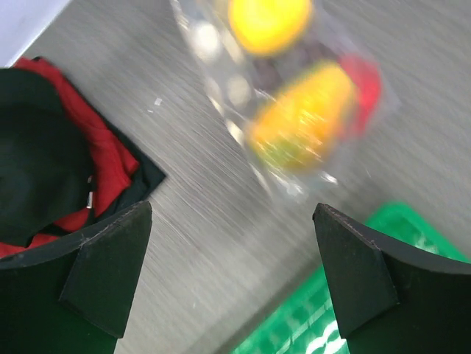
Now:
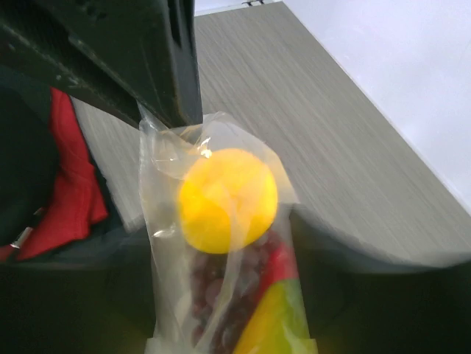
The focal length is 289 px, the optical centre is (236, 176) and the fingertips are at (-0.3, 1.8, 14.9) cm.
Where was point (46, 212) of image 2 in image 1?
[96, 177]
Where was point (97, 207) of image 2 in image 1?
[128, 160]
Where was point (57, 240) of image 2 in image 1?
[113, 193]
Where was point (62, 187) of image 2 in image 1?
[97, 156]
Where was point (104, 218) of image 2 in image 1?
[138, 166]
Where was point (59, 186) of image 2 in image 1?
[95, 156]
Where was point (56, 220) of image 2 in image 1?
[104, 180]
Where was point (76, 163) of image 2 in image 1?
[98, 134]
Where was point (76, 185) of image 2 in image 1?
[105, 150]
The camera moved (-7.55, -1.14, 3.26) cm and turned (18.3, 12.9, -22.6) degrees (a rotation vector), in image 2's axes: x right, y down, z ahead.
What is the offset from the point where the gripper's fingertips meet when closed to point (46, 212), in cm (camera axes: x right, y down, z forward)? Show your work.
Same point in image 1: (96, 177)
Lens distortion: small
Corrected for the turn = (96, 177) rotated by (-18.3, -12.9, 22.6) degrees = (-6, 198)
Shift in x = -6 - 46 = -52 px
Pixels from centre = -6 - 236 = -242 px
Depth = (focal length * move right - pixels from centre * move ahead) / shift = (289 * (-7.55) - (-242) * 3.26) / (-52) = (-2181.95 - (-788.92)) / (-52) = -1393.03 / (-52) = 26.8 cm
Right of the camera ~ -17.9 cm
Down from the camera ~ 3.4 cm
Offset = (right, down, depth) - fingertips = (-17.9, 3.4, 26.8) - (-0.3, 1.8, 14.9) = (-17.6, 1.6, 11.9) cm
Between the fingers? no
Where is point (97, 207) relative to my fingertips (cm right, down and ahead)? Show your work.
Same point in image 1: (128, 160)
Lens distortion: small
Corrected for the turn = (128, 160) rotated by (-18.3, -12.9, 22.6) degrees = (43, 195)
Shift in x = 43 - 97 = -54 px
Pixels from centre = 43 - 236 = -193 px
Depth = (focal length * move right - pixels from centre * move ahead) / shift = (289 * (-7.55) - (-193) * 3.26) / (-54) = (-2181.95 - (-629.18)) / (-54) = -1552.77 / (-54) = 28.8 cm
Right of the camera = (x - centre x) * depth / focal length = (97 - 236) * 28.8 / 289 = -13.9 cm
Down from the camera = (y - centre y) * depth / focal length = (207 - 176) * 28.8 / 289 = 3.1 cm
Offset = (right, down, depth) - fingertips = (-13.9, 3.1, 28.8) - (-0.3, 1.8, 14.9) = (-13.6, 1.3, 13.9) cm
Between the fingers? no
